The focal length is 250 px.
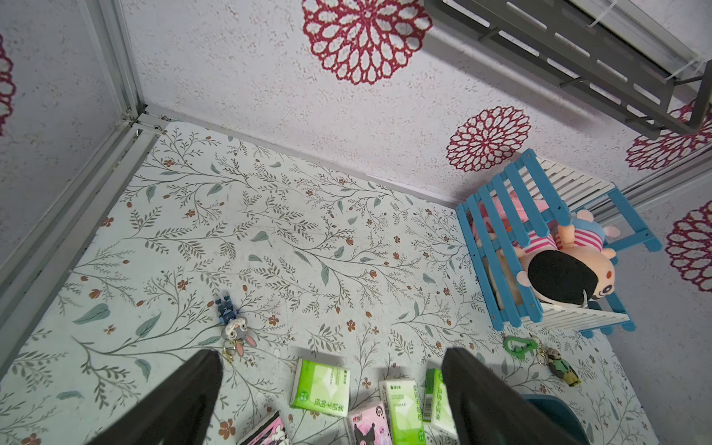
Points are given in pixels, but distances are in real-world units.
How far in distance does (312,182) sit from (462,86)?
0.346 metres

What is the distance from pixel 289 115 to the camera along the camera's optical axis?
0.536 m

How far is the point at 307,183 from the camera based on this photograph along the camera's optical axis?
1.773 ft

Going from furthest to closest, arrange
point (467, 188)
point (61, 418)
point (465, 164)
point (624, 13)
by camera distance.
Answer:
1. point (467, 188)
2. point (465, 164)
3. point (624, 13)
4. point (61, 418)

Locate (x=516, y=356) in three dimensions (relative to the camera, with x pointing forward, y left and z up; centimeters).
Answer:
(51.2, -36.7, -26.4)

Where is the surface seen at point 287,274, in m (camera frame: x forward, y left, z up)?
(0.423, 0.088, -0.086)

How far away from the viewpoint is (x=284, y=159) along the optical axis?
55.2cm

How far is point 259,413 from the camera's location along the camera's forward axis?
316 millimetres

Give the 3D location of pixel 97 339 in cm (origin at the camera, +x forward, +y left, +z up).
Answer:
(29.3, 28.4, -13.2)

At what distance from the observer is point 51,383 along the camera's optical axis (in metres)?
0.260

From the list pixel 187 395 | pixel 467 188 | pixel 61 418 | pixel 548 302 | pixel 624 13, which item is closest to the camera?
pixel 187 395

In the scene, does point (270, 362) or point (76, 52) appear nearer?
point (270, 362)

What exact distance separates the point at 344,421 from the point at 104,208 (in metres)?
0.456

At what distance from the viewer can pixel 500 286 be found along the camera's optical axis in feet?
1.738

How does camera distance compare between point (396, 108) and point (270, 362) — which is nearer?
point (270, 362)

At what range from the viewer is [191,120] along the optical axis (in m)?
0.533

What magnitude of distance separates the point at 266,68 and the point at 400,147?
32.7 centimetres

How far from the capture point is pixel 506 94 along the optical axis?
49.0 cm

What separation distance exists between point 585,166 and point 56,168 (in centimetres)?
108.1

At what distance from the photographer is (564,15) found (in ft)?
1.130

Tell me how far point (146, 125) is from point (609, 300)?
3.539ft

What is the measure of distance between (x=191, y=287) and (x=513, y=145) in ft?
2.326

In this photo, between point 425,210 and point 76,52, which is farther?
point 425,210
